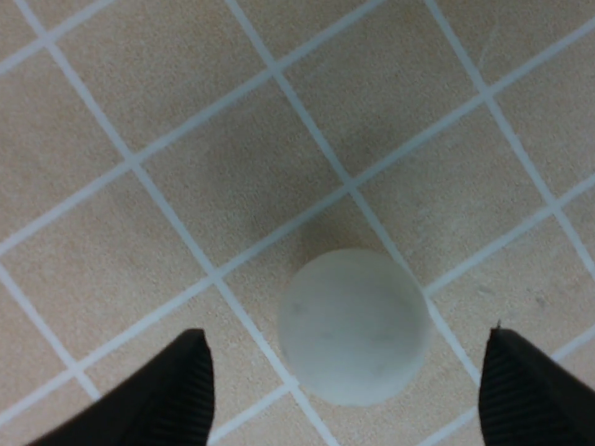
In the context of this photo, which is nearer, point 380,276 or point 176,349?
point 176,349

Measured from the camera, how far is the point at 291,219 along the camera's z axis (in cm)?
16.3

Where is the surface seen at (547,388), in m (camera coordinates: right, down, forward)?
(0.040, 0.026, 0.086)

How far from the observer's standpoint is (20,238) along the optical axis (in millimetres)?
162

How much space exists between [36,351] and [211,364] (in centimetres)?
7.6

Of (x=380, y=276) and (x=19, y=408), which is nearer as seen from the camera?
(x=380, y=276)

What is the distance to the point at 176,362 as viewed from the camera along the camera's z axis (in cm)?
9.9

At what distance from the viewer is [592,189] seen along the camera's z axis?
0.539ft

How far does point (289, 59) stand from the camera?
16.0cm

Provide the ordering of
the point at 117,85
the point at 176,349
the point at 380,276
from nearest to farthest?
the point at 176,349, the point at 380,276, the point at 117,85

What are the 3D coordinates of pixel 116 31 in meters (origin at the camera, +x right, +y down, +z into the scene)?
(-0.049, -0.052, 0.158)

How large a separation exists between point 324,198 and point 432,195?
3.2cm

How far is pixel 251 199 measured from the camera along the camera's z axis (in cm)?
16.2

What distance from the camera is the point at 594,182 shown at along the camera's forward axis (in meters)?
0.164

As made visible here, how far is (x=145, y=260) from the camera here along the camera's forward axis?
16.3 cm

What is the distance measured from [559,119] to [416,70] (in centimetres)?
4.6

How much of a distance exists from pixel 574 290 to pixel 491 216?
3.5 centimetres

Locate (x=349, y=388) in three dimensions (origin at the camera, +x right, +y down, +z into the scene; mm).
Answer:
(12, 40, 132)

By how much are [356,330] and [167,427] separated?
54 millimetres

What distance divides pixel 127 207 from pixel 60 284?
2.9 centimetres

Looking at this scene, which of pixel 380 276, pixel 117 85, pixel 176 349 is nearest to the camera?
pixel 176 349

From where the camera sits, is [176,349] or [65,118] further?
[65,118]

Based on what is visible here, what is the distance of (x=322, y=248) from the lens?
16.4 cm
